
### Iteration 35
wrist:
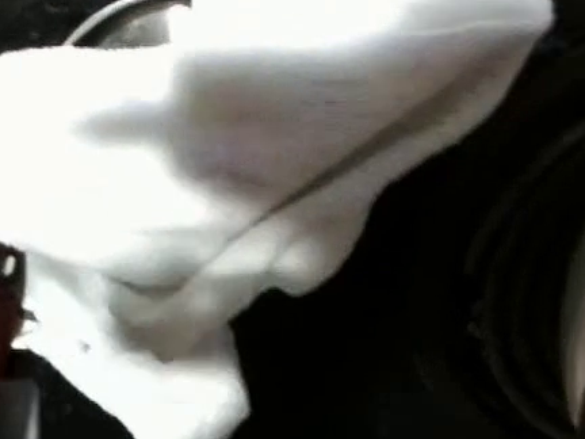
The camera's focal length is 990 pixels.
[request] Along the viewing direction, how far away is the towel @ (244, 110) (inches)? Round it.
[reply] 15

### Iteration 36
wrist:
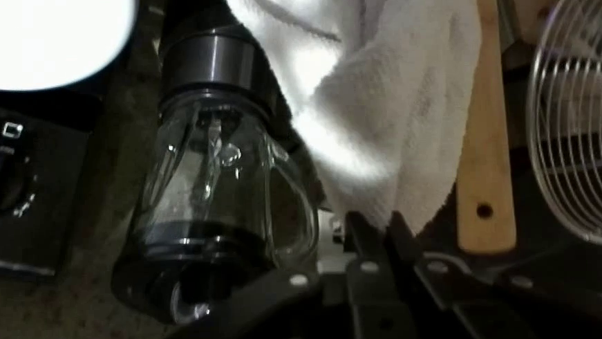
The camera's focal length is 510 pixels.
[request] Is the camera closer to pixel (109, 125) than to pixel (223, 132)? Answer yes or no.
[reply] no

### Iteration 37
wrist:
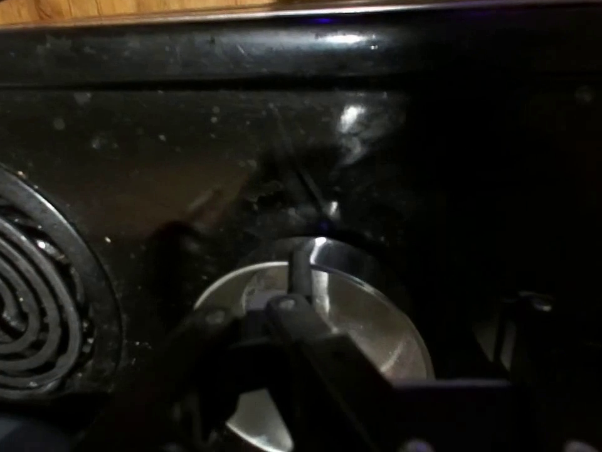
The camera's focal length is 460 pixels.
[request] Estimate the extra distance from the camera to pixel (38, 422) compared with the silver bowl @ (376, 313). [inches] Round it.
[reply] 5
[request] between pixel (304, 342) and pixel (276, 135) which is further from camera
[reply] pixel (276, 135)
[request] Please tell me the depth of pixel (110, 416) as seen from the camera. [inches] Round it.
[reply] 3
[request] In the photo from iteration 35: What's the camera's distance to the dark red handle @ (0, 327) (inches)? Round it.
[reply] 17
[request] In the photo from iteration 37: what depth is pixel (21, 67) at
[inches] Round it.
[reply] 9

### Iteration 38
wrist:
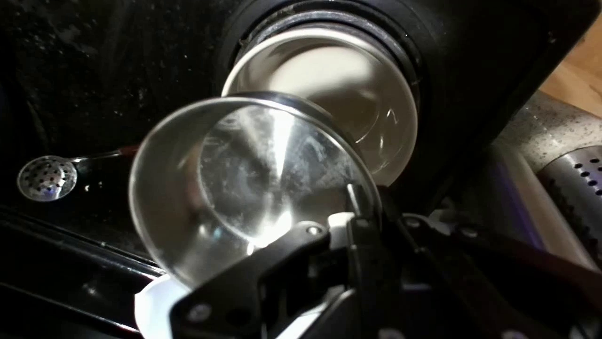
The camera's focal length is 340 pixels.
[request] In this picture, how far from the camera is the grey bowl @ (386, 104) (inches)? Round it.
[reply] 12
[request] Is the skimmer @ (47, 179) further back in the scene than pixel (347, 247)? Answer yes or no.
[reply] yes
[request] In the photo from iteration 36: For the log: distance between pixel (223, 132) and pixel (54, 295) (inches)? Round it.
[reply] 10
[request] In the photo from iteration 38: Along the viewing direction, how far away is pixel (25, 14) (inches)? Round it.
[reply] 14

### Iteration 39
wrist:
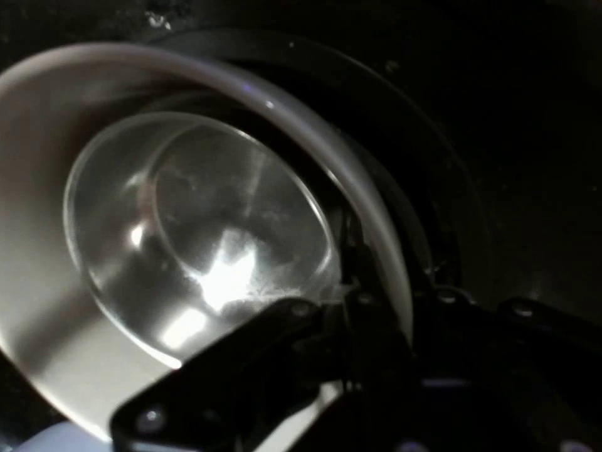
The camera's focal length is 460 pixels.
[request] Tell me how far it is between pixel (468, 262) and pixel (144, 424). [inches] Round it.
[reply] 7
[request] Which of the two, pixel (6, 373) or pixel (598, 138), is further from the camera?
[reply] pixel (6, 373)
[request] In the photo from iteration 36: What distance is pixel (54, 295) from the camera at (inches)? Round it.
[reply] 20

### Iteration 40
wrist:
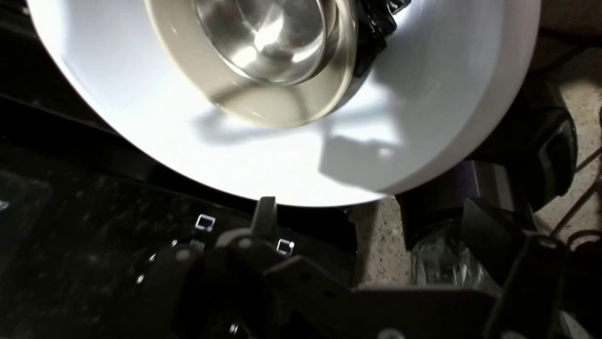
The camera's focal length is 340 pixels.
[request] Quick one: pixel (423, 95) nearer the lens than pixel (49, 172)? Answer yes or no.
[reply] yes
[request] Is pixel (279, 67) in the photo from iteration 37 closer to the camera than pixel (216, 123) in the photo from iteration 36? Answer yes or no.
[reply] yes
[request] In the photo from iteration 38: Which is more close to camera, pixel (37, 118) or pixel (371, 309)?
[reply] pixel (371, 309)
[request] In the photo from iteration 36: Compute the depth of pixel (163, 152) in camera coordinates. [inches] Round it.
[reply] 19
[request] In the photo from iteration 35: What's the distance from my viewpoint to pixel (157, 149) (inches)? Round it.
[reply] 15
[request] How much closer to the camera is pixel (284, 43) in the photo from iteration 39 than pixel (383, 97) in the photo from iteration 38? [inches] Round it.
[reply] 5
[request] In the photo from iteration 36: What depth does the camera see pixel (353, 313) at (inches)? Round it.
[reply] 4
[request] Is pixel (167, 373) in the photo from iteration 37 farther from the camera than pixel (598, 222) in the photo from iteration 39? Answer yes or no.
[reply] no
